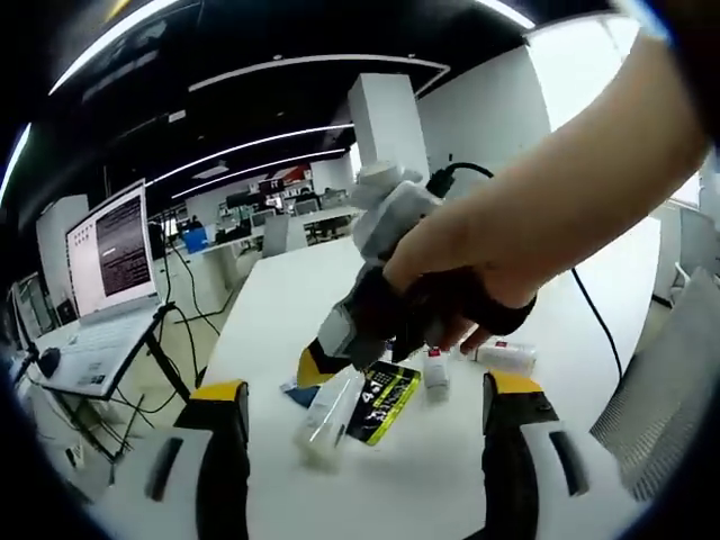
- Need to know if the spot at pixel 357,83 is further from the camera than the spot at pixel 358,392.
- yes
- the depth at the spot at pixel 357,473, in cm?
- In camera coordinates, the spot at pixel 357,473 has a depth of 17 cm.
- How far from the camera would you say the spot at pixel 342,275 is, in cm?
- The spot at pixel 342,275 has a depth from the camera of 70 cm.
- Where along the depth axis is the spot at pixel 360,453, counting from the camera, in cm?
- The camera sees the spot at pixel 360,453 at a depth of 19 cm.
